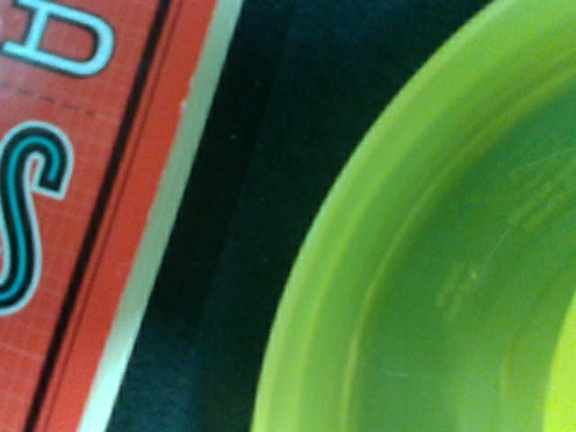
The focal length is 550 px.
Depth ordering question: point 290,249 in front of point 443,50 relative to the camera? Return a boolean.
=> false
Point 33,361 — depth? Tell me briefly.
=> Depth: 9.0 cm.
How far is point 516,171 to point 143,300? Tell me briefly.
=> 7.1 cm or so.
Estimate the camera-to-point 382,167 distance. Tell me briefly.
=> Estimated at 8.8 cm.
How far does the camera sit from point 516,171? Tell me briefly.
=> The camera is 9.8 cm from point 516,171.
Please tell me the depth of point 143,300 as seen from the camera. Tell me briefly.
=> Point 143,300 sits about 10.0 cm away.
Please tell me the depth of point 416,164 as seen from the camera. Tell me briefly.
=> It's about 9.3 cm away.
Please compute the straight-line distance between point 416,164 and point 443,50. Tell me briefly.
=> Around 2.0 cm.
